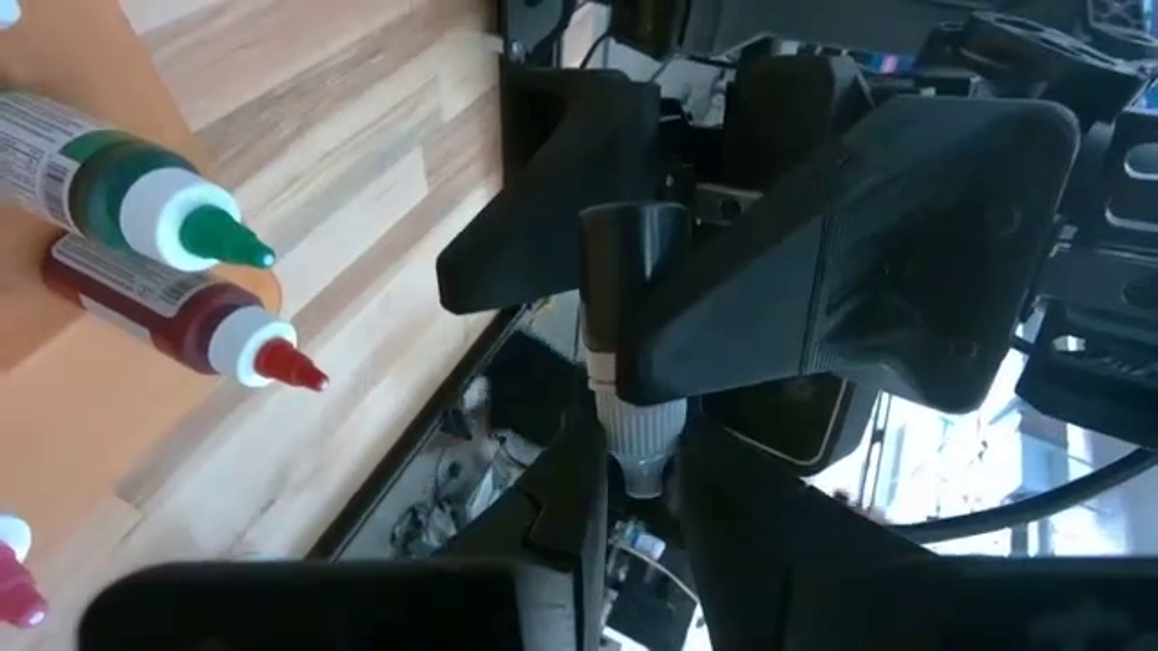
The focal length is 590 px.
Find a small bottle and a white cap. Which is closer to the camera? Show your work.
Small bottle: pixel (190, 313), depth ~ 20.4 cm
White cap: pixel (170, 190), depth ~ 15.8 cm
Compare the depths: 15.8 < 20.4
Answer: white cap
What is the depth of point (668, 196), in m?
0.158
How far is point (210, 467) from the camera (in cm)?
34.8
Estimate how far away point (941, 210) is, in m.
0.105
